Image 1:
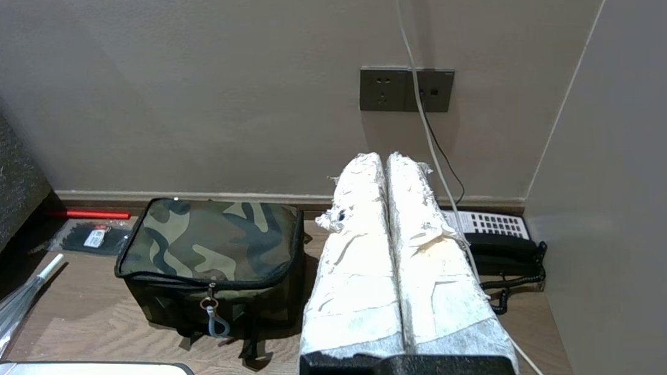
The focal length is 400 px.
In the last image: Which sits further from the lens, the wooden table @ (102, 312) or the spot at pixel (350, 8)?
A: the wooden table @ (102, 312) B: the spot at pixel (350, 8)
A
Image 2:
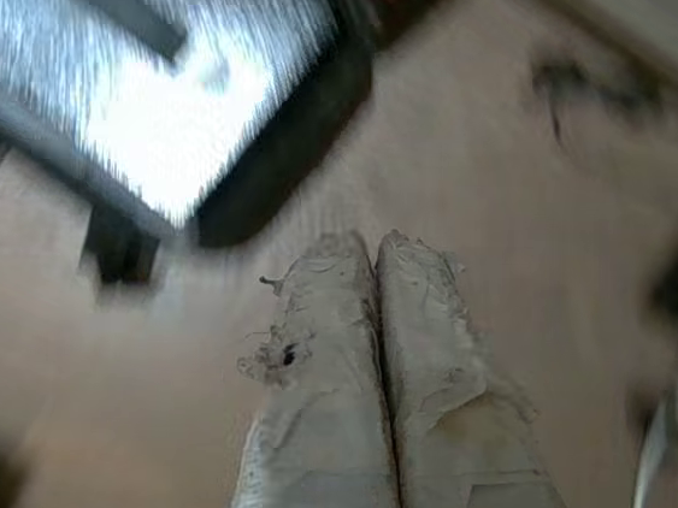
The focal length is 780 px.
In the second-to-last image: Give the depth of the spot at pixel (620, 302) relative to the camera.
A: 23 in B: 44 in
A
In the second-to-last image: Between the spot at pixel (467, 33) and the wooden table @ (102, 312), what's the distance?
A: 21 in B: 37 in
B
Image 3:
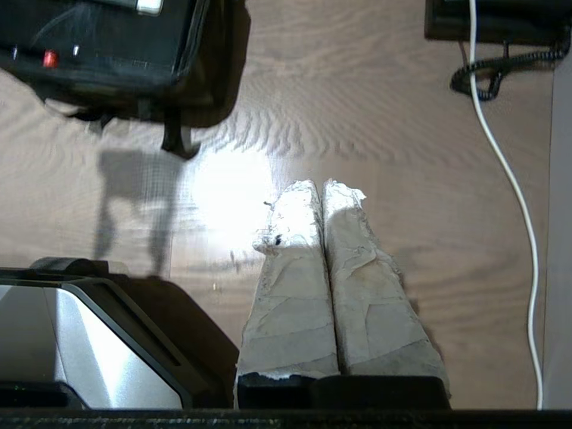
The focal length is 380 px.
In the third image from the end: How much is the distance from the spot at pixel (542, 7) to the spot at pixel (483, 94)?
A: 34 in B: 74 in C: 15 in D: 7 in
D
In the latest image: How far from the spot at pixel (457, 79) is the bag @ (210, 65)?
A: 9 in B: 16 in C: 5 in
B
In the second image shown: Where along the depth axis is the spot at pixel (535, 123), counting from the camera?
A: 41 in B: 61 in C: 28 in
C
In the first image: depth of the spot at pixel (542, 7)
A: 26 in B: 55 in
A
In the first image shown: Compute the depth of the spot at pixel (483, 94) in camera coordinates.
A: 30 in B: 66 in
A
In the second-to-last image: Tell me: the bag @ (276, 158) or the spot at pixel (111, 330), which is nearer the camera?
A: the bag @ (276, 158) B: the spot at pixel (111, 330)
A
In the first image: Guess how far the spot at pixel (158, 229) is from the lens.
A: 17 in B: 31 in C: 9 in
B
